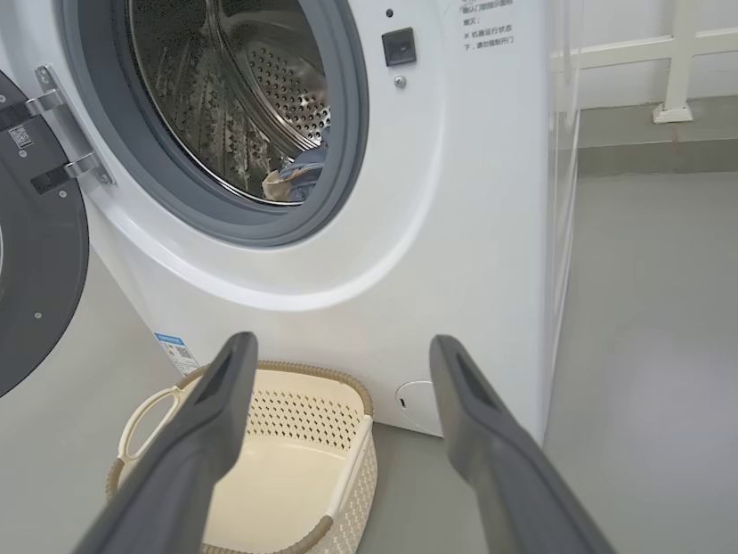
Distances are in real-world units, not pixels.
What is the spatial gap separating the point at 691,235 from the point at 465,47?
67.7 centimetres

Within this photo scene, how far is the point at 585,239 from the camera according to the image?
0.788 meters

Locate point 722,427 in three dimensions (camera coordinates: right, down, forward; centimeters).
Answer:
(37.4, 15.9, 47.7)

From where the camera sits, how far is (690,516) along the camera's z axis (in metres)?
0.414

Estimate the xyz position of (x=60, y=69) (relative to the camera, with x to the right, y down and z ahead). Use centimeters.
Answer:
(-31.3, -21.1, 40.3)

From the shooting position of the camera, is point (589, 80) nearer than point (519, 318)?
No

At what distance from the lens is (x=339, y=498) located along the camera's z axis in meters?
0.360

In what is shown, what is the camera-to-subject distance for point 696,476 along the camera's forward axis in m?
0.443

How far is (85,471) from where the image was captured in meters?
0.617

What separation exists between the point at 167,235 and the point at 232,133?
0.218m

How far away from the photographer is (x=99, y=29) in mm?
382

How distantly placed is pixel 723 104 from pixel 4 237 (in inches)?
48.88

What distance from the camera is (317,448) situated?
1.851 ft

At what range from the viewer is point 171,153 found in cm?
48.5

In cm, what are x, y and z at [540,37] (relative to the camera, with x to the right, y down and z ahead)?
(9.4, -13.1, 24.1)

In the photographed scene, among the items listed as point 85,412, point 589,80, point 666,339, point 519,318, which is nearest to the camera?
point 519,318

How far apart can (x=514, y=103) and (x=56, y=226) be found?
471 millimetres

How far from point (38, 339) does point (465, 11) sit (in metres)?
0.541

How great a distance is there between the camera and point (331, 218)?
0.402 m

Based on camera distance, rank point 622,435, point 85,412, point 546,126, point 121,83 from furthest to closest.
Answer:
point 85,412 > point 622,435 > point 121,83 > point 546,126

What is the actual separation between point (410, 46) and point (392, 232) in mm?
146

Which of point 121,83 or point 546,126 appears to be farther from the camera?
point 121,83

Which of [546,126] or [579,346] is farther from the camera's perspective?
[579,346]
